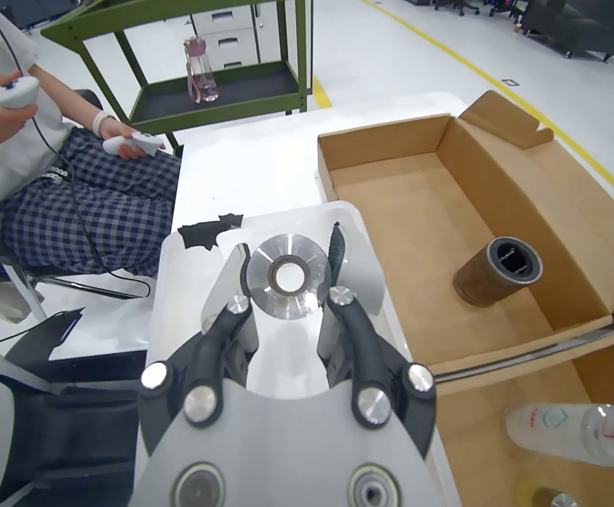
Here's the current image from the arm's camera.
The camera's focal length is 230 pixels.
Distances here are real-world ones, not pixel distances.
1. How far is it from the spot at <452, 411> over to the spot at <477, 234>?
Estimated: 8.7 inches.
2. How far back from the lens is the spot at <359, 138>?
Somewhere near 13.8 inches.
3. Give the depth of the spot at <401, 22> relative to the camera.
The camera is 102.6 inches from the spot at <401, 22>.
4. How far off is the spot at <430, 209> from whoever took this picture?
13.3 inches, roughly.
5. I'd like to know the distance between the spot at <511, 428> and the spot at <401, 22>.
157.2 inches or so.
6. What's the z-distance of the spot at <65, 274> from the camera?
The depth is 19.1 inches.
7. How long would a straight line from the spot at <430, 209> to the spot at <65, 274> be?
That's roughly 29.9 inches.
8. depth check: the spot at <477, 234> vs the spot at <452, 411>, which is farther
The spot at <477, 234> lies farther out.
